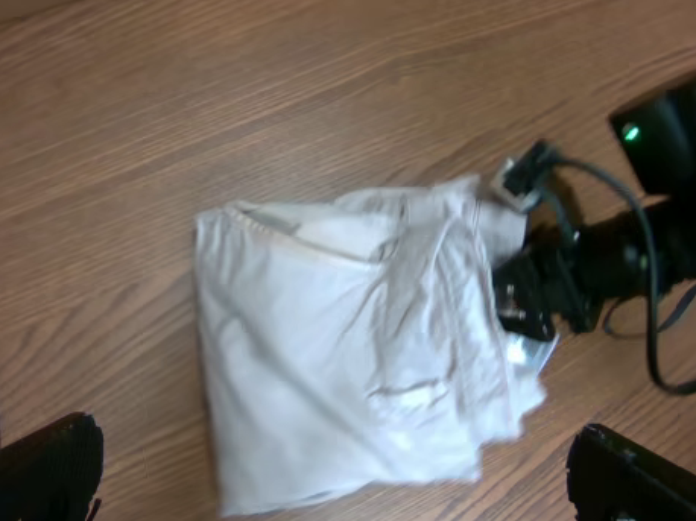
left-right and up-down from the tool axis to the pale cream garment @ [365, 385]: 1.9cm to the right, 15.9cm down
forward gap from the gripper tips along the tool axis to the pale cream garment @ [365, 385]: 20.9cm
